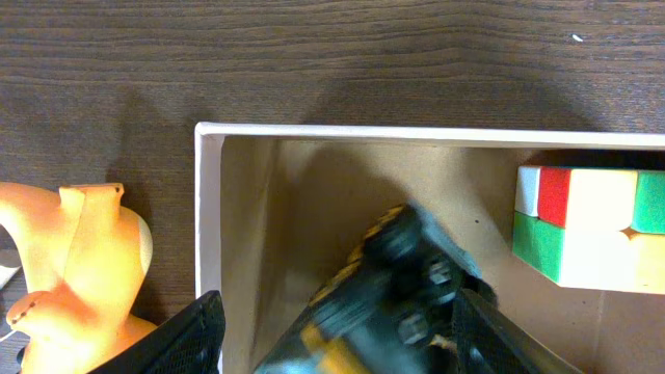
Compared with the fingertips, the orange toy sits off to the side by twelve centimetres left.
In camera coordinates, the orange toy has a depth of sixteen centimetres.
